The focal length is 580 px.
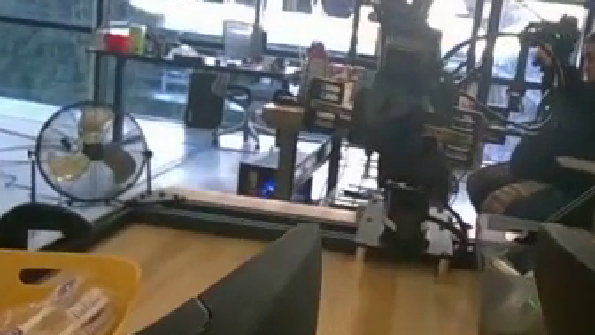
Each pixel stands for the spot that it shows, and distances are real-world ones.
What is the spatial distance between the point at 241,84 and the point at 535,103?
2652 mm

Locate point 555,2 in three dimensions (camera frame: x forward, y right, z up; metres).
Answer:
(4.042, 1.940, 1.244)

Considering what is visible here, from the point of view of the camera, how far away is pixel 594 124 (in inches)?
79.49

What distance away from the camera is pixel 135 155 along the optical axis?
11.491 ft

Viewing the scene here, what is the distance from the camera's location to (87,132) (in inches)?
137.11

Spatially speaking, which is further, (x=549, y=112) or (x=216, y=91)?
(x=216, y=91)

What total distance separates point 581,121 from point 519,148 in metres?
0.296

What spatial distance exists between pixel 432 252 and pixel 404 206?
0.228 ft

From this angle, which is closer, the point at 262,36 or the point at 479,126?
the point at 479,126

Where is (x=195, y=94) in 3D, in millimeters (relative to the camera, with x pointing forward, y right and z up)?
(4588, -769, 566)

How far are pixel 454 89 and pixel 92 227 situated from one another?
0.449m

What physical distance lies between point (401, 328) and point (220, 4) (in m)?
4.239

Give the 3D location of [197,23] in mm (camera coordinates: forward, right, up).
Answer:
(4560, -759, 1115)

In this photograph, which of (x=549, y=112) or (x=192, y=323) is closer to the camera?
(x=192, y=323)

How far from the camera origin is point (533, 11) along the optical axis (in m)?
4.087

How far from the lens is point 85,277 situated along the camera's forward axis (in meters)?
0.441

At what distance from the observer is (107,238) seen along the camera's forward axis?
744 mm

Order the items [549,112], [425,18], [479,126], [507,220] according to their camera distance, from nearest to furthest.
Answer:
[479,126] < [425,18] < [507,220] < [549,112]

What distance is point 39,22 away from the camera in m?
4.764

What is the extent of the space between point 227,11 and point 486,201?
288.2cm

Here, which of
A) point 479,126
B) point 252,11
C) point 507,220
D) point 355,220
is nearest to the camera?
point 479,126

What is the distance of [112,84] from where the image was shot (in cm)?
465.3

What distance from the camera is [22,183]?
3.717 metres
